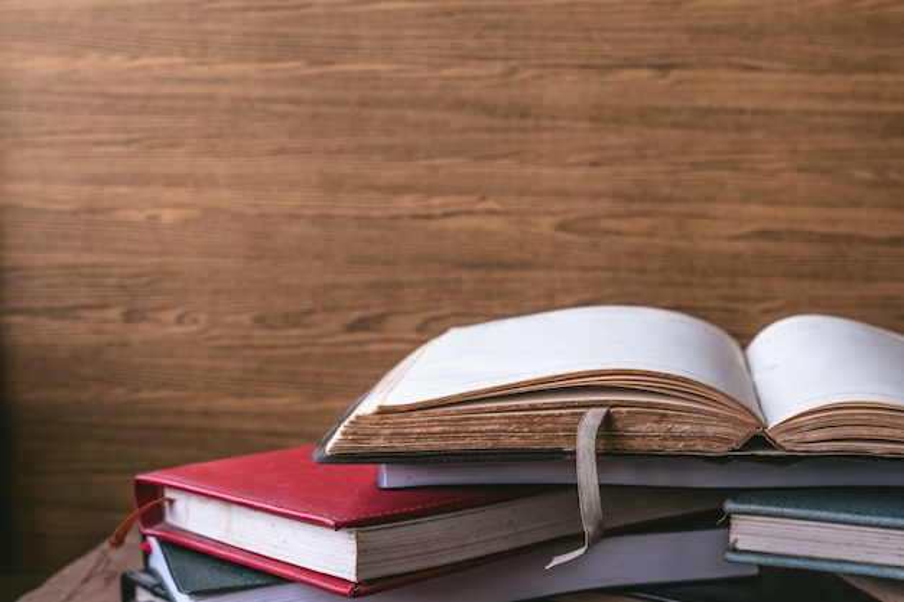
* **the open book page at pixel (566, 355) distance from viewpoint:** 63 cm
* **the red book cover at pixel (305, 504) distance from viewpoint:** 60 cm
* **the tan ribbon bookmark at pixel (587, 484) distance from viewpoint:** 59 cm
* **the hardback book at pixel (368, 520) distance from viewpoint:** 59 cm
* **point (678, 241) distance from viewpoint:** 84 cm
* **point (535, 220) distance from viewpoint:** 84 cm
